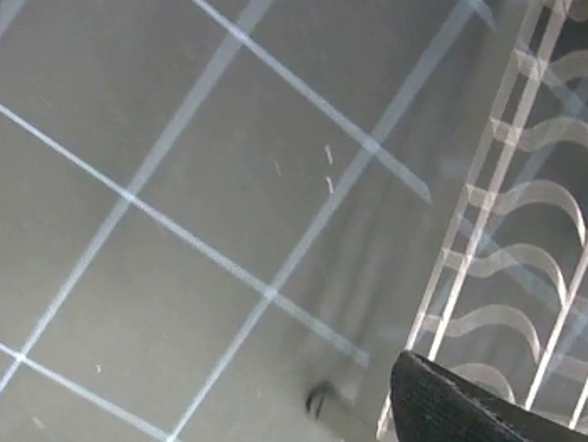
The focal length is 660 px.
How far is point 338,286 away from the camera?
419 mm

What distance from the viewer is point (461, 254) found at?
402mm

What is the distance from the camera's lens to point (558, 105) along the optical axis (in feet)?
1.380

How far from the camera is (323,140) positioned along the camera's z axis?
405 millimetres

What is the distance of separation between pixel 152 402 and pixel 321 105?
0.202m

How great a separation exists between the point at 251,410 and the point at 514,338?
0.168m

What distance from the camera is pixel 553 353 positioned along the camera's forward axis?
43.4 centimetres

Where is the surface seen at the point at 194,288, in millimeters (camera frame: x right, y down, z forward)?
(-59, 39, 382)

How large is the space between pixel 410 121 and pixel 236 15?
127 mm

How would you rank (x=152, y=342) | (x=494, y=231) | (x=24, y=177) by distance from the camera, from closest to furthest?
(x=24, y=177) → (x=152, y=342) → (x=494, y=231)

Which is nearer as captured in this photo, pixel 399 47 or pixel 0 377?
pixel 0 377

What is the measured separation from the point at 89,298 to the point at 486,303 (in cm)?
23.5

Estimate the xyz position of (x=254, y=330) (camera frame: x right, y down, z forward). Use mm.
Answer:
(-24, 67, 400)

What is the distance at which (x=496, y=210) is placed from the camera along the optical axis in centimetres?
40.8

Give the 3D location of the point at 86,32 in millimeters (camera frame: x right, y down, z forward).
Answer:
(-109, -99, 346)

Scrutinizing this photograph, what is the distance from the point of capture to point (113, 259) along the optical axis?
362 mm

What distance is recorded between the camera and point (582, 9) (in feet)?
1.382

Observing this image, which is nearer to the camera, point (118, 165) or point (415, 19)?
point (118, 165)

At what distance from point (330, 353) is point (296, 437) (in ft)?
0.193

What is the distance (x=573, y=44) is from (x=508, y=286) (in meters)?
0.146

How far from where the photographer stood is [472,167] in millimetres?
395

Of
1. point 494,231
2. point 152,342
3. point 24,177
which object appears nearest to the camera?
point 24,177
